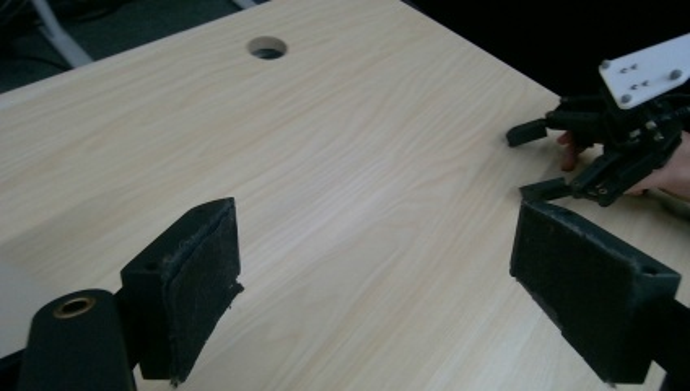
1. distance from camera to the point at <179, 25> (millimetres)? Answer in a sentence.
Looking through the camera, the point at <179, 25> is about 1506mm away.
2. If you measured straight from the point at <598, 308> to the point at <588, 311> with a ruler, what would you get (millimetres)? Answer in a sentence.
The point at <588, 311> lies at a distance from the point at <598, 308> of about 3mm.
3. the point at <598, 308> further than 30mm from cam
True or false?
True
